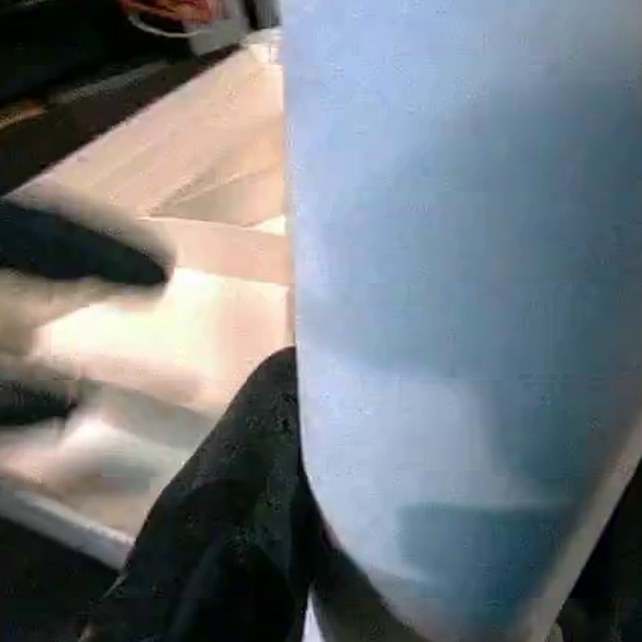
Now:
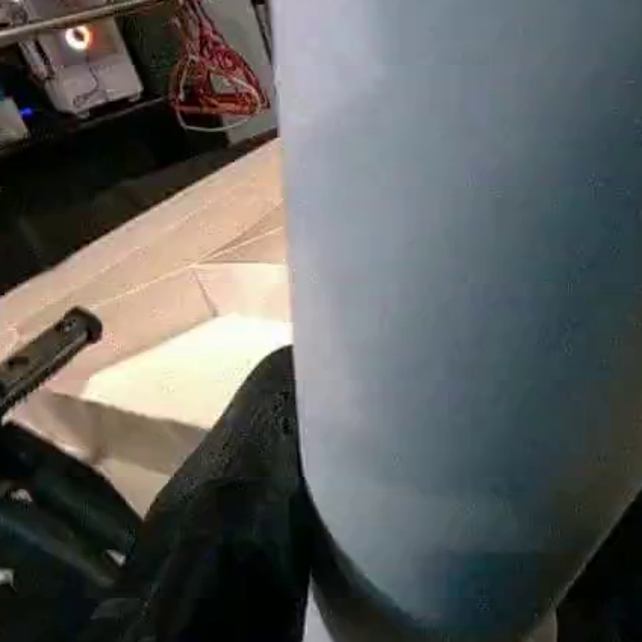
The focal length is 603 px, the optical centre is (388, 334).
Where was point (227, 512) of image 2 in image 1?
on the gripper
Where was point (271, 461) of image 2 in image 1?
on the gripper
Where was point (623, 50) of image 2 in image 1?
out of view
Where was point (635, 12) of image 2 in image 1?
out of view
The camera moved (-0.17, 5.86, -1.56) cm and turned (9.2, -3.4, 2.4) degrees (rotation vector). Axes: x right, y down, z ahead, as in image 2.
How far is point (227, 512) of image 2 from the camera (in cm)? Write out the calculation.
Match in image 1: it moves with the camera, so can't triangulate
Depth by eye: about 6.7 cm
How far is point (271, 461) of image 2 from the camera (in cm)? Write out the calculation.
Match in image 1: it moves with the camera, so can't triangulate
Depth by eye: about 7.5 cm
